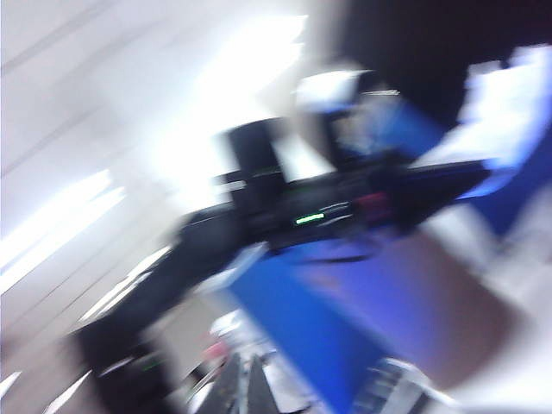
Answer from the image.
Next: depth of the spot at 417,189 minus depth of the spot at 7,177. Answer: -1.94 metres
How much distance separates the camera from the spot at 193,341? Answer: 4.95 metres
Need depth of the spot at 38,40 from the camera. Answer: 1.88 metres
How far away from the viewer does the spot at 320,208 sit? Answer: 0.31 metres
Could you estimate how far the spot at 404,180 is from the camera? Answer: 0.27 metres
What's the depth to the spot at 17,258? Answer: 2.65 metres
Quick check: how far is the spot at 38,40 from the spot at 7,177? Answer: 0.80 metres
